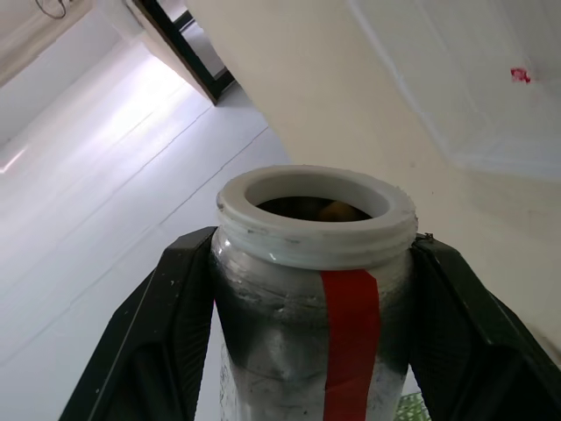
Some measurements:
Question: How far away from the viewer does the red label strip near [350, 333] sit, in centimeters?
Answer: Close to 6.7 cm.

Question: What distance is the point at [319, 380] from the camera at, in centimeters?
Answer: 7.2 cm or so.

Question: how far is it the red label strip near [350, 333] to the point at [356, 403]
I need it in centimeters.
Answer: It comes to 2.2 cm.

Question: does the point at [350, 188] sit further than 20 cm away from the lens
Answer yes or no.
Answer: No.

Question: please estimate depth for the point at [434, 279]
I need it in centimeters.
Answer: It's about 7.3 cm away.

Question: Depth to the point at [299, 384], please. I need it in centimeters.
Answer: I'd estimate 7.3 cm.

